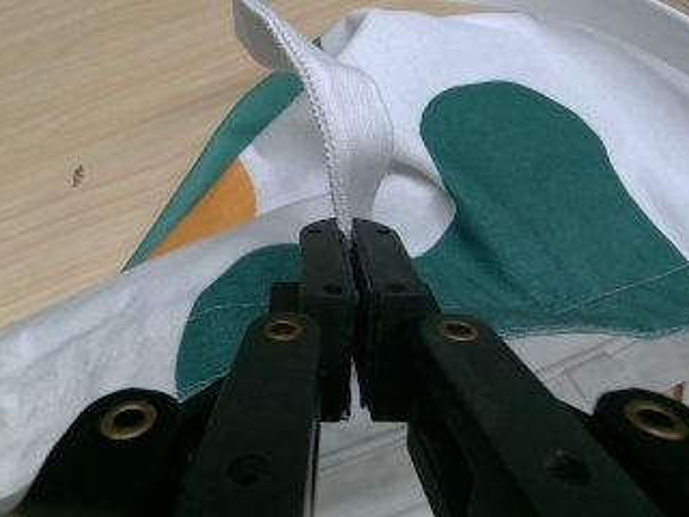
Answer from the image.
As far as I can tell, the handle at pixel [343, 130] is 12 centimeters from the camera.
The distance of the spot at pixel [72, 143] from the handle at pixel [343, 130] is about 25 centimeters.
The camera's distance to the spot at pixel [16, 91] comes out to 30 centimeters.
